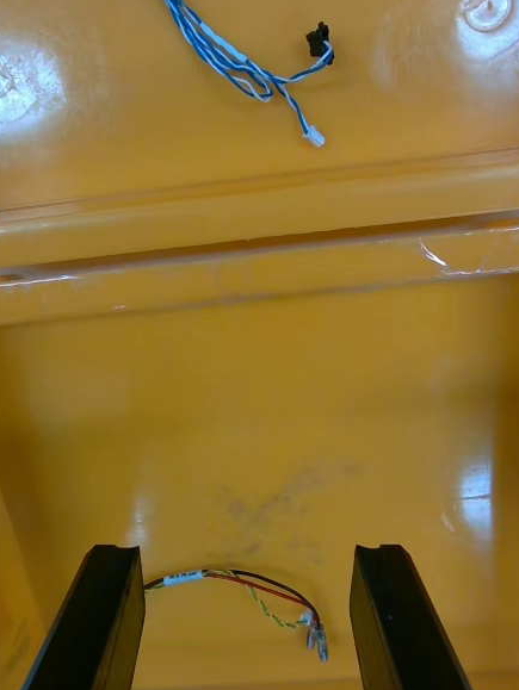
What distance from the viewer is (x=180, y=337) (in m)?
0.232

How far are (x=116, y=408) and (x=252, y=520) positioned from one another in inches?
3.89

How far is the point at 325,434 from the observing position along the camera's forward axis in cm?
24.9

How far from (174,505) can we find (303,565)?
8.4 centimetres

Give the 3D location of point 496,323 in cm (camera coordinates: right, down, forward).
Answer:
(11.5, -1.0, 22.9)

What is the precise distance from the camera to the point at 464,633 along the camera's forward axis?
11.59 inches

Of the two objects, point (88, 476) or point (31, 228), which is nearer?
point (31, 228)

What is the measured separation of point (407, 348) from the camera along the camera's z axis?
0.765ft

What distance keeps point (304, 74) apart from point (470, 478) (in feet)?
0.714

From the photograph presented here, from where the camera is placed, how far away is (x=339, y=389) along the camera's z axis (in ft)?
0.789

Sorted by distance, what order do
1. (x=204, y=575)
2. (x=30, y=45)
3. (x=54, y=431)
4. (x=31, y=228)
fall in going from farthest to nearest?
(x=204, y=575)
(x=54, y=431)
(x=30, y=45)
(x=31, y=228)

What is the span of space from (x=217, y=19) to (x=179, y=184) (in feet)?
0.220

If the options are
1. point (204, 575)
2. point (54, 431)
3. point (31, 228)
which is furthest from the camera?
point (204, 575)

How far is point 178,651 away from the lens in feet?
0.985

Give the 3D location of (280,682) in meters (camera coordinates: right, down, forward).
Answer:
(0.014, 0.219, 0.309)

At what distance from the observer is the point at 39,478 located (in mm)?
258

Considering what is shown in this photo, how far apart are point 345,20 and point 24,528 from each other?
0.304 meters

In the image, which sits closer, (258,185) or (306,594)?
(258,185)

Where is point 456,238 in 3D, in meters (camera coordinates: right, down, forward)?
(0.064, -0.034, 0.152)

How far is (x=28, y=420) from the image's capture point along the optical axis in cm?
24.7

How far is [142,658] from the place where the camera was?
302 millimetres

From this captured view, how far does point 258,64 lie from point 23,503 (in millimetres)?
256

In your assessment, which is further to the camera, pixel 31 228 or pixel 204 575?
pixel 204 575
